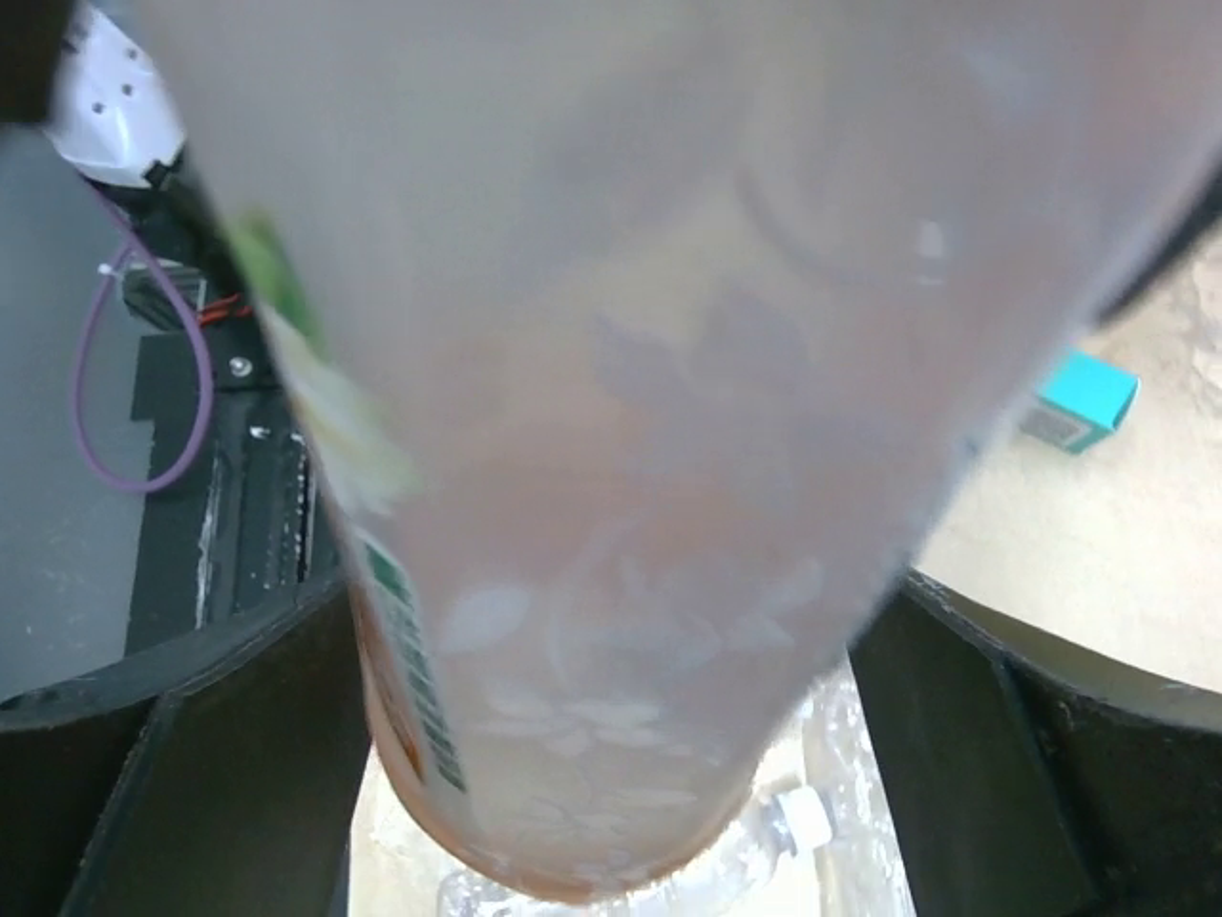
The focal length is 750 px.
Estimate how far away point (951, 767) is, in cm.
9.7
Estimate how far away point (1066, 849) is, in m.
0.072
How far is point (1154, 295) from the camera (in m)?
0.519
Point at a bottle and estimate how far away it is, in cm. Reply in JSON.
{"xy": [778, 826], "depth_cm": 40.4}
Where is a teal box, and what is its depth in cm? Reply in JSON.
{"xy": [1089, 396], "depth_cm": 44.9}
